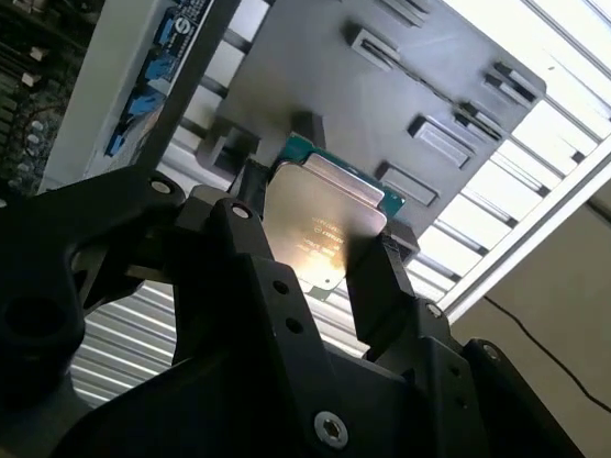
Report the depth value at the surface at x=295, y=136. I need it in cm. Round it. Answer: roughly 13 cm
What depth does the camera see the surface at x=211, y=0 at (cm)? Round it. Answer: roughly 30 cm
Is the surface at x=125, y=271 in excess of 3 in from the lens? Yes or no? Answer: yes
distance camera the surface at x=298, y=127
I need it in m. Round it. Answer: roughly 0.36 m
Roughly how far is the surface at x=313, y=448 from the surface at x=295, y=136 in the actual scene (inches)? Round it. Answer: roughly 4 in
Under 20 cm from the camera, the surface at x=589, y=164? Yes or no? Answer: no
